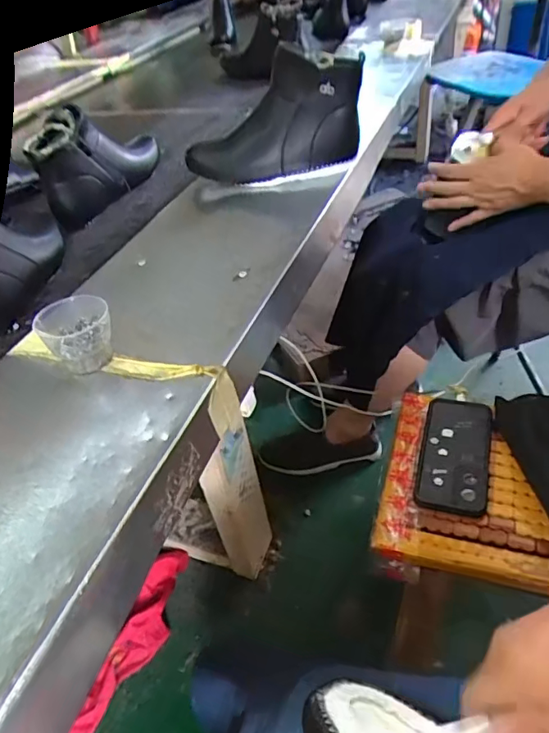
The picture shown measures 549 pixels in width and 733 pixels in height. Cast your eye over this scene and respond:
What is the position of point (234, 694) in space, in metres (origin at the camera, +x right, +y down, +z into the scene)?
(-0.035, 0.292, 0.459)

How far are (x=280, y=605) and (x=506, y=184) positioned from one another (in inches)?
33.07

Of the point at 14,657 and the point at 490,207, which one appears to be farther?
the point at 490,207

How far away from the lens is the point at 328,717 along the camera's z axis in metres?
0.353

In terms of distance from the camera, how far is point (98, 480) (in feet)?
1.236

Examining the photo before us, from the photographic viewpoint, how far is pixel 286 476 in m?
1.193

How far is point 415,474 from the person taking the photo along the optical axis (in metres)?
0.627

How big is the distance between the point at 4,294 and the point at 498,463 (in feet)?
2.023

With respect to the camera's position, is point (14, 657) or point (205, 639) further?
point (205, 639)

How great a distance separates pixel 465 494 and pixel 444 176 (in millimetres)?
524

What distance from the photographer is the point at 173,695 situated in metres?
0.919

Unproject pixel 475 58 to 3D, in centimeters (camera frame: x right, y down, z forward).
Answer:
(55.3, -84.5, 141.9)

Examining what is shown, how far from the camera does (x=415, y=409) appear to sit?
0.709 meters

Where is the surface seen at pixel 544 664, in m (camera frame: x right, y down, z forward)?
(0.162, 0.179, 0.311)

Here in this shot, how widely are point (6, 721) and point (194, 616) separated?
30.84 inches

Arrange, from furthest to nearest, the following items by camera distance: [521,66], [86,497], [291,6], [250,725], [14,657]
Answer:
[521,66]
[291,6]
[250,725]
[86,497]
[14,657]

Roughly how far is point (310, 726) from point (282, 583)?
2.311 feet

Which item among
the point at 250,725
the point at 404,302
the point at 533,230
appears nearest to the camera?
the point at 250,725

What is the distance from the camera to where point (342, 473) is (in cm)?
119.9

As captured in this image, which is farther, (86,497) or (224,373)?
(224,373)

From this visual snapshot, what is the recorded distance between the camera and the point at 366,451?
47.22 inches

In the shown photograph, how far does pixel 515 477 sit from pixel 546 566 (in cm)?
10.8

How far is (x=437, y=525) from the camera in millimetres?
576
